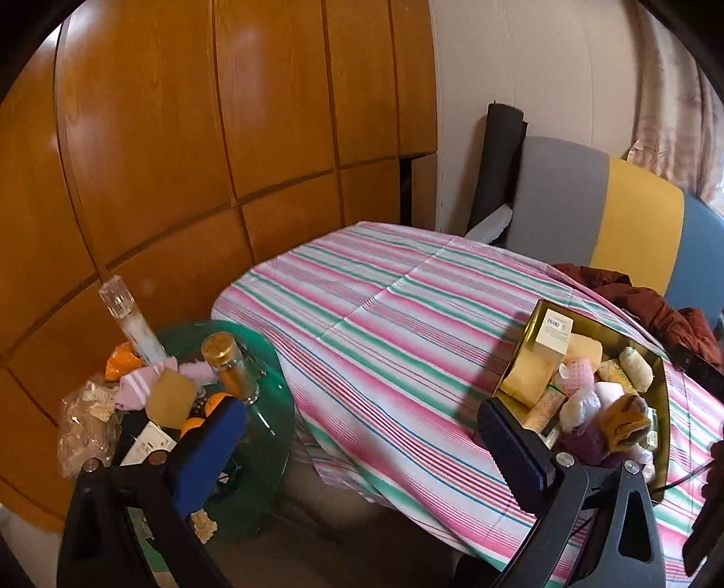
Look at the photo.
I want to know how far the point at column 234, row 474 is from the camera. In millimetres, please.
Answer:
roughly 271 millimetres
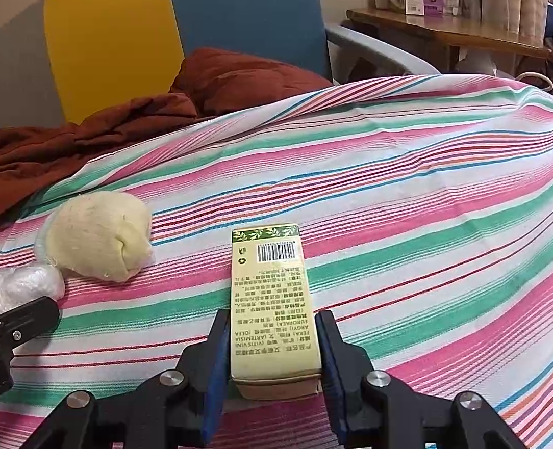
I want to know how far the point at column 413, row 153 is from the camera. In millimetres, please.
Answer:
roughly 221 millimetres
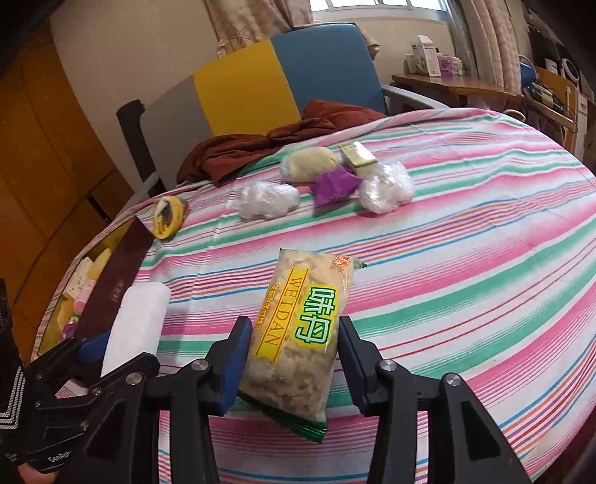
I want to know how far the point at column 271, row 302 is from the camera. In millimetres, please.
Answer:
roughly 125 millimetres
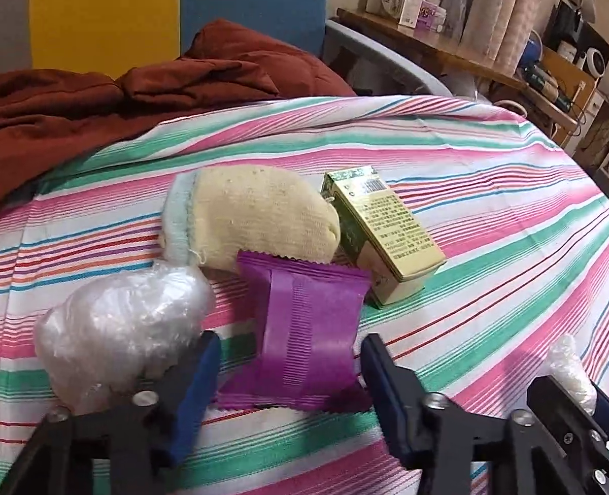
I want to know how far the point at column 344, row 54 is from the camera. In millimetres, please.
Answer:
roughly 1002 millimetres
